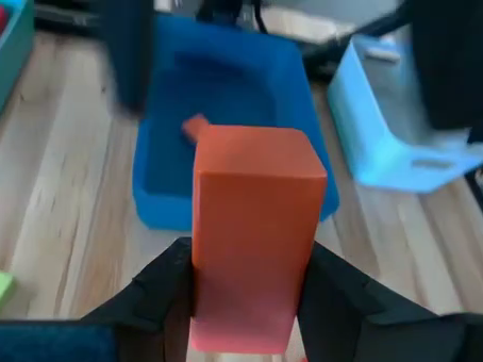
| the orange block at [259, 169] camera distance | 8 centimetres |
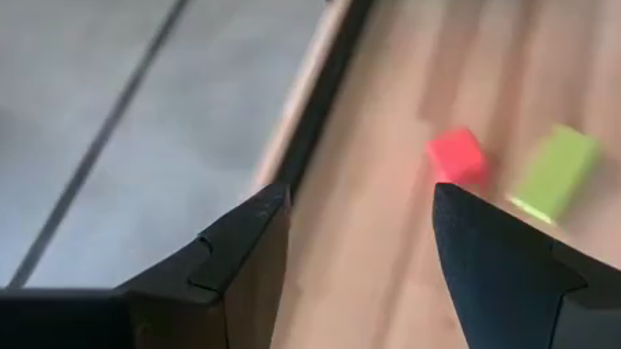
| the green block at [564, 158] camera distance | 28 centimetres |
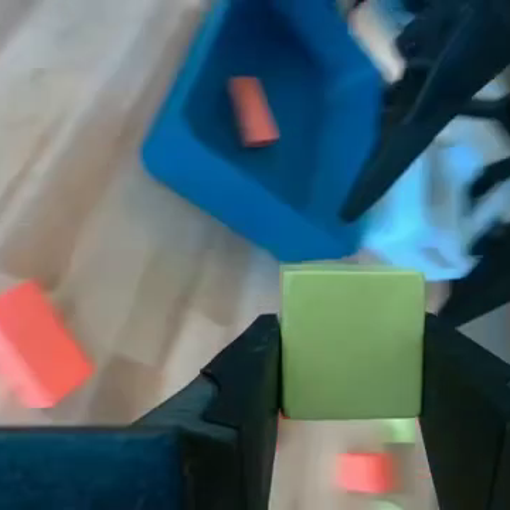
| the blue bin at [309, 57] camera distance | 50 centimetres |
